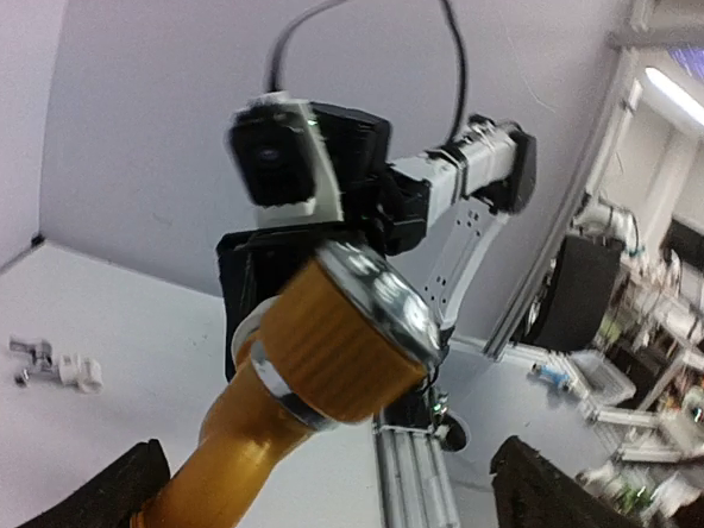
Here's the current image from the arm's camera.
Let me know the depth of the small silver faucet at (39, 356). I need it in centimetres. In camera coordinates, the small silver faucet at (39, 356) has a depth of 42.4 cm.
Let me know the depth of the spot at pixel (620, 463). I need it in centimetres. In camera coordinates, the spot at pixel (620, 463) has a depth of 61.7 cm.
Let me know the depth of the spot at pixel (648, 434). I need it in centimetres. In camera coordinates, the spot at pixel (648, 434) has a depth of 72.8 cm.
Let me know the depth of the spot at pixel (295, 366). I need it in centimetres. In camera coordinates, the spot at pixel (295, 366) has a depth of 7.8 cm.
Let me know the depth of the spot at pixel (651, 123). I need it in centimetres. In camera coordinates, the spot at pixel (651, 123) has a depth of 400.4 cm.
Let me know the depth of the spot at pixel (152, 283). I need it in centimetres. In camera coordinates, the spot at pixel (152, 283) has a depth of 71.1 cm.
